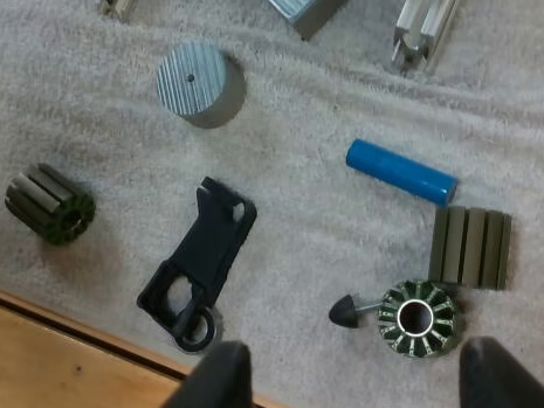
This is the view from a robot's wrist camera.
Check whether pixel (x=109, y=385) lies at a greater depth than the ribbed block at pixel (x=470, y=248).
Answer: yep
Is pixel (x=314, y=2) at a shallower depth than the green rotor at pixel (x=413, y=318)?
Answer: nope
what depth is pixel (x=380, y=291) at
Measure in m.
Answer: 0.411 m.
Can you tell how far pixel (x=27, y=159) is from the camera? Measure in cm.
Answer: It's 52.6 cm away.
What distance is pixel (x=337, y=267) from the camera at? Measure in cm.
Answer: Pixel (x=337, y=267) sits about 42.4 cm away.
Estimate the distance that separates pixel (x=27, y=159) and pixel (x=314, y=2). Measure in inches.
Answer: Just about 9.4 in.
